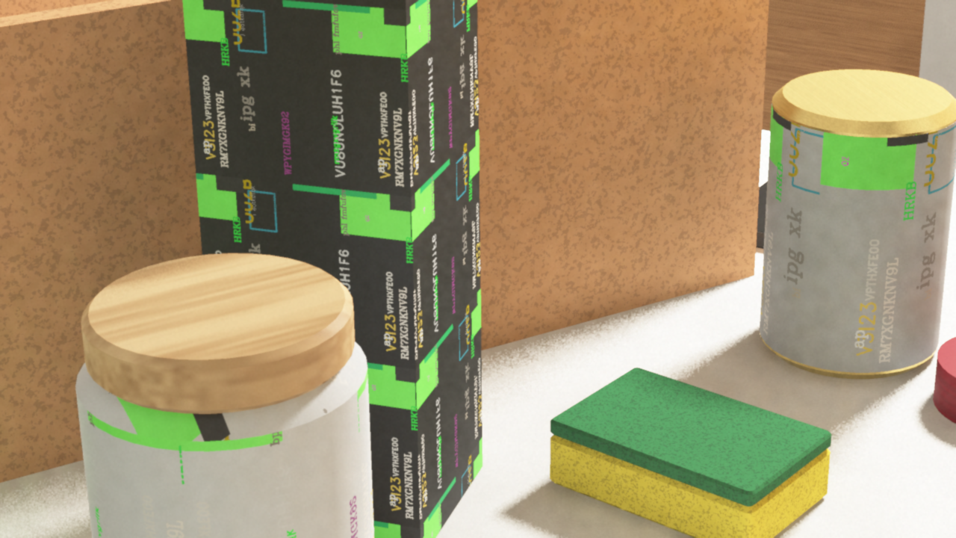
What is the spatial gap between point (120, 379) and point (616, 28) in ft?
1.160

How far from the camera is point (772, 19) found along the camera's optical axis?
401.0 cm

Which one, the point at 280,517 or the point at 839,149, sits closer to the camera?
the point at 280,517

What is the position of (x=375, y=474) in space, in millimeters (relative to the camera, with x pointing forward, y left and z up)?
(624, 34, -69)

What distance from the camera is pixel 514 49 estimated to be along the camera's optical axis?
738 mm

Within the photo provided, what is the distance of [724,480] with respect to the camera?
2.059 feet

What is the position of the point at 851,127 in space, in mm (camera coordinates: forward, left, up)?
(710, -143, 54)

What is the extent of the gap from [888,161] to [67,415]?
0.324 m

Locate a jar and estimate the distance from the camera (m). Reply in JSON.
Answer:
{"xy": [225, 403], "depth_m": 0.459}

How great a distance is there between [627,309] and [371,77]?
0.278 metres

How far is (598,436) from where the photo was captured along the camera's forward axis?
0.657 m

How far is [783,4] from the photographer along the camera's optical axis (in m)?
4.118

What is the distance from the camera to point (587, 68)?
29.92 inches

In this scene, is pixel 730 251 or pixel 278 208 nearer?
pixel 278 208

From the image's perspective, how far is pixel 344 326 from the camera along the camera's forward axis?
1.570 ft

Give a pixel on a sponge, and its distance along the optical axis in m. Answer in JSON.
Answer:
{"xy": [689, 457], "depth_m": 0.642}

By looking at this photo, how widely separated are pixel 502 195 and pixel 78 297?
7.12 inches

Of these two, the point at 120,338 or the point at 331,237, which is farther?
the point at 331,237

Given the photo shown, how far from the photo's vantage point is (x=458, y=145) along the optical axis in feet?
2.026
